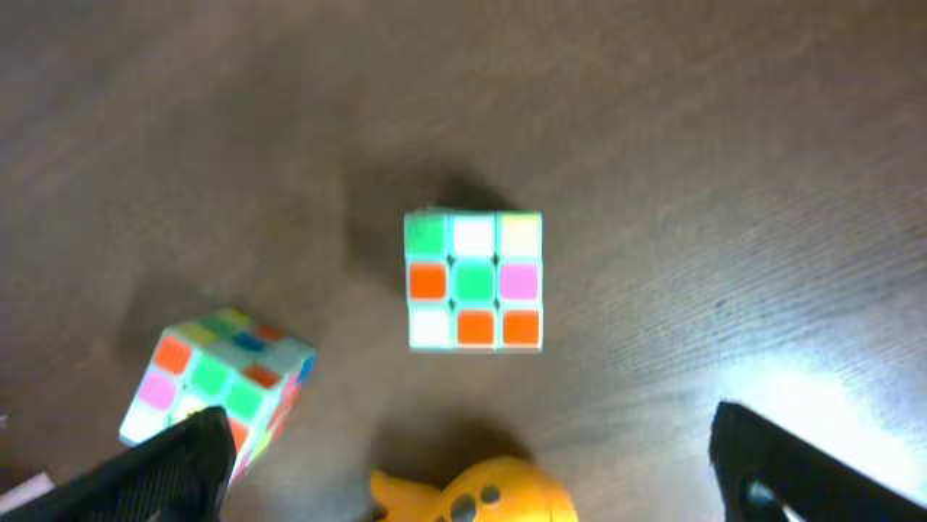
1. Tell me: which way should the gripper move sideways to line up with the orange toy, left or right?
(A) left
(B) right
B
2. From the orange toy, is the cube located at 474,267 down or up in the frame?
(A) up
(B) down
A
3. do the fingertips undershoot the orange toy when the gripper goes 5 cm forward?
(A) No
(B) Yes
B
